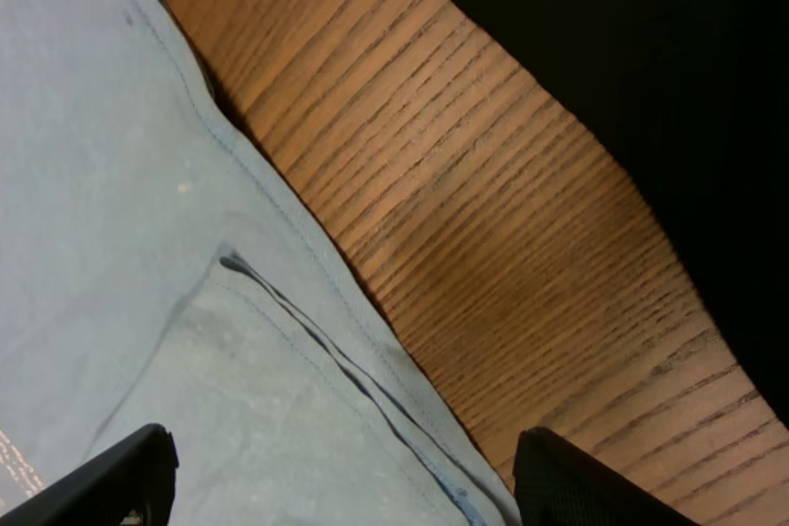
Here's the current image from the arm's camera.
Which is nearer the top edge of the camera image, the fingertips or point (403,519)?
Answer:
The fingertips are nearer the top of the camera image than point (403,519).
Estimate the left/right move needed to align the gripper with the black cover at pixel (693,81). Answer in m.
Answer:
It's 0.098 meters to the right.
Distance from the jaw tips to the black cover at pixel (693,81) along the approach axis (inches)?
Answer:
3.0 inches or so.
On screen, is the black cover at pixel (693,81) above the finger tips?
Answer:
Yes.
